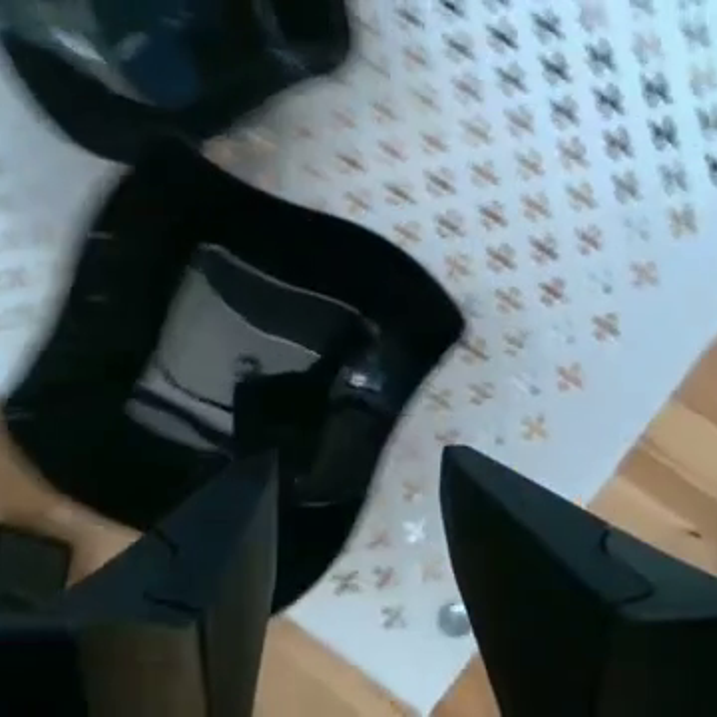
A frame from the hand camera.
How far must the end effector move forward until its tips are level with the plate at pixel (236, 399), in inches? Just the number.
2.5
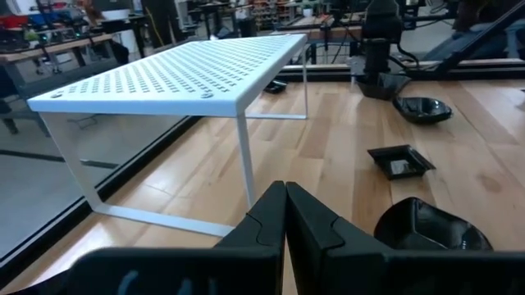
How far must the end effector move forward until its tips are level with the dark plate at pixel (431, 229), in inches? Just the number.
4.0
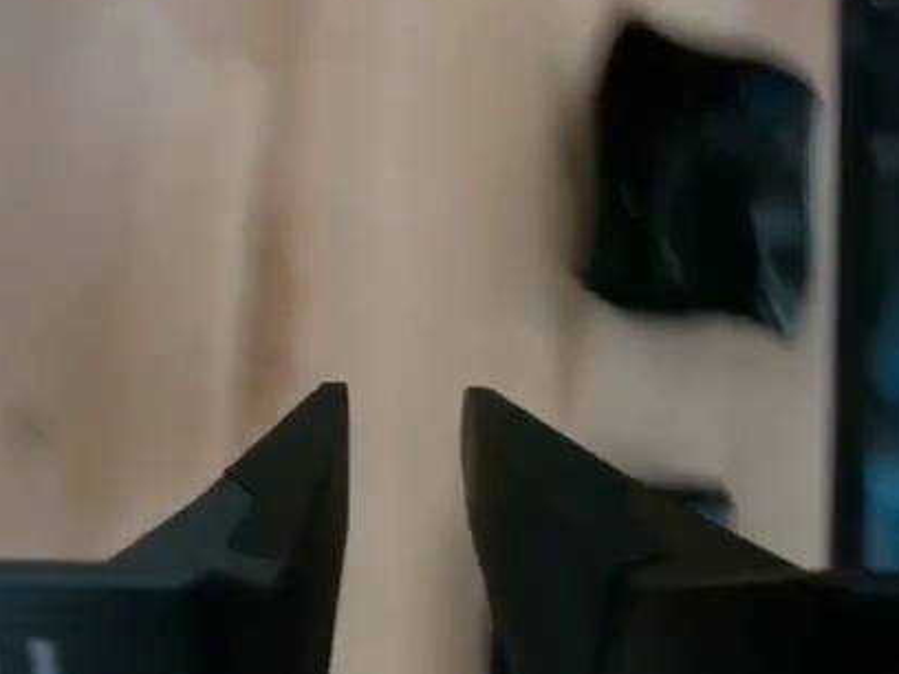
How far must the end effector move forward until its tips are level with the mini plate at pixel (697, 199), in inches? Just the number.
4.1
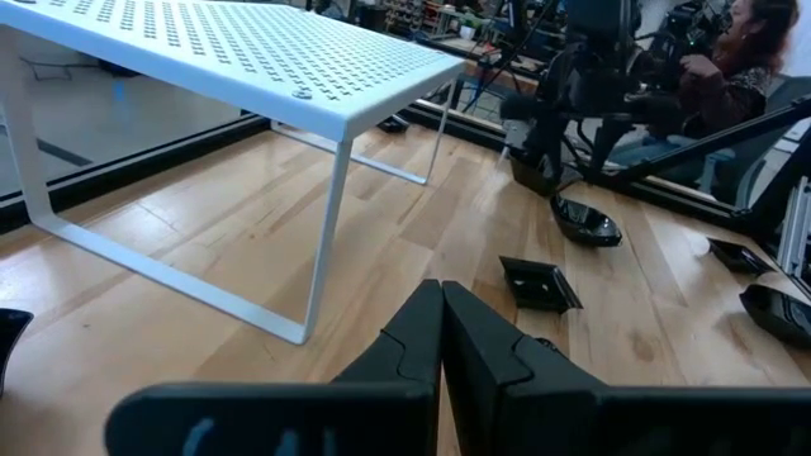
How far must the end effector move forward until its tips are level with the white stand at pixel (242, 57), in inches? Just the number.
6.0
